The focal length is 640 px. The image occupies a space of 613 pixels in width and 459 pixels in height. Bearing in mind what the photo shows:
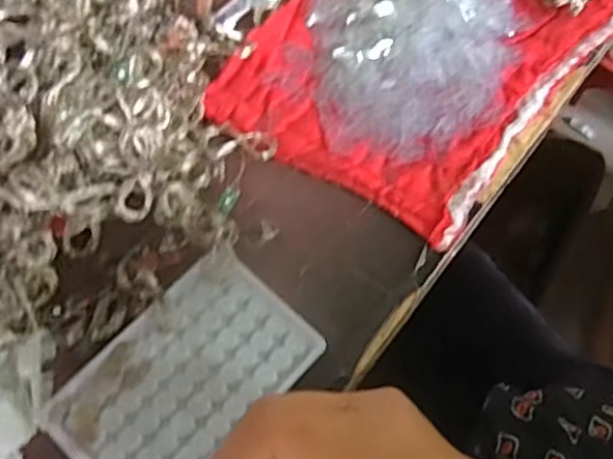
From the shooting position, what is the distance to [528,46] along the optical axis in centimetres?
45.8

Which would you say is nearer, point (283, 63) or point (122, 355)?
point (122, 355)

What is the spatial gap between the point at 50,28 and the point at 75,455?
23.0 cm

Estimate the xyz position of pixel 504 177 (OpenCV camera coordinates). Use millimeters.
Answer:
(140, -37, 436)

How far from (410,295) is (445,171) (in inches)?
3.56

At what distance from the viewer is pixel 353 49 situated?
0.48 metres

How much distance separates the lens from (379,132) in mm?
451

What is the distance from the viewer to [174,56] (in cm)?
46.4

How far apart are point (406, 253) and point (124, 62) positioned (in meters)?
0.21

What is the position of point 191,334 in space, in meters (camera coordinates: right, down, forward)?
(-0.063, 0.058, 0.409)

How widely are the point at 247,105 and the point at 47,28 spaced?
0.462 feet

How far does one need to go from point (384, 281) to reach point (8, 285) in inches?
8.59

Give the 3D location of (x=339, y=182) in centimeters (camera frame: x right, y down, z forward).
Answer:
(2.5, -3.3, 44.6)

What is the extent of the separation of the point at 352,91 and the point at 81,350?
238 millimetres

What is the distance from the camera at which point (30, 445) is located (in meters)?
0.42

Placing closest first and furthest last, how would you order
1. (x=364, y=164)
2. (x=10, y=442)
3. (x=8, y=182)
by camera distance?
(x=8, y=182) → (x=10, y=442) → (x=364, y=164)

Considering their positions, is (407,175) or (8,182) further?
(407,175)

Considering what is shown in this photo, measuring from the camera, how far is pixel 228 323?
40.8 centimetres

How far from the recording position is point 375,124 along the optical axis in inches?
17.83

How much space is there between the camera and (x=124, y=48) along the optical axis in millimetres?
409

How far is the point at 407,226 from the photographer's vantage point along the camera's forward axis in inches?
16.82

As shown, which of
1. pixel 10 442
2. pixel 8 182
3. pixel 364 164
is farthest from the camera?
pixel 364 164

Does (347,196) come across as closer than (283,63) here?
Yes
